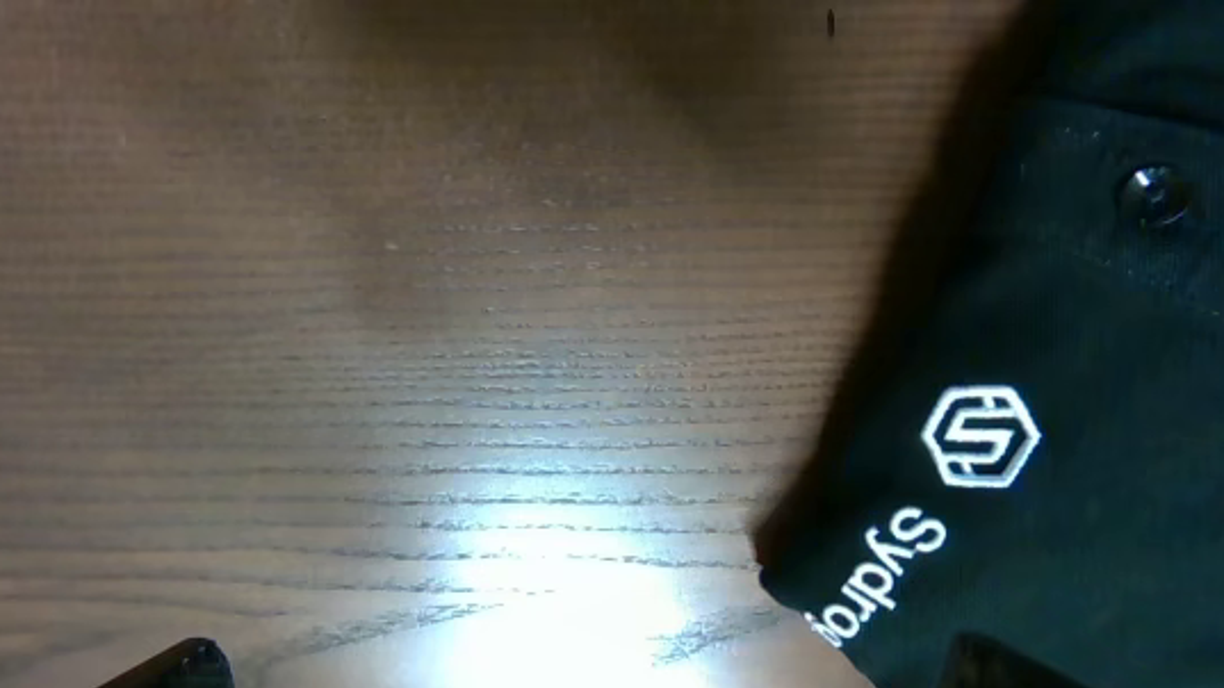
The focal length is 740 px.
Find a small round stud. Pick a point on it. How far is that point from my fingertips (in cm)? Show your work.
Where the fingertips would meet: pixel (561, 673), depth ≈ 9.5 cm
Small round stud: pixel (1152, 192), depth ≈ 13.7 cm
Ahead = object depth - fingertip depth = 13.7 - 9.5 = 4.2 cm
Right of the fingertips ≈ 11.0 cm
Down from the fingertips ≈ -7.5 cm
Straight-line distance = √(ahead² + right² + down²) = √(4.2² + 11.0² + (-7.5)²) = 14.0 cm
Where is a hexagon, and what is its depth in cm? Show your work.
Pixel: (978, 438)
Edges: (981, 386), (981, 488)
Size in pixels = 488 - 386 = 102 px
True size ≈ 2.2 cm
Distance from the camera = focal length × true size / size in pixels = 740 × 2.2 / 102 = 16.0 cm
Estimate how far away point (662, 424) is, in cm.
19.4
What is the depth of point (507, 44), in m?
0.168
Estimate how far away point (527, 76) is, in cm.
17.0
